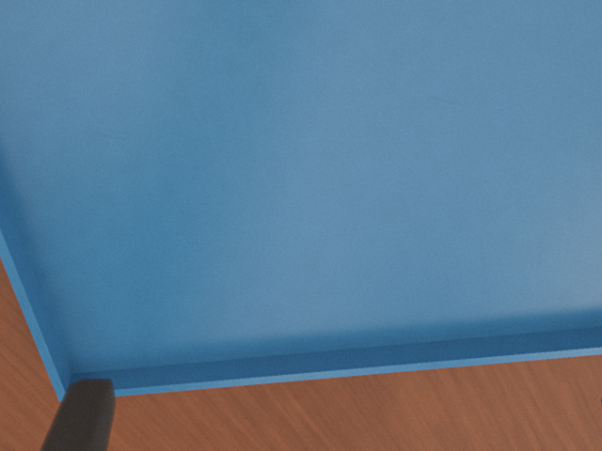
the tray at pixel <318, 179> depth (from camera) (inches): 7.9
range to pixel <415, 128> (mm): 193
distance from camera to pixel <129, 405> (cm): 25.3
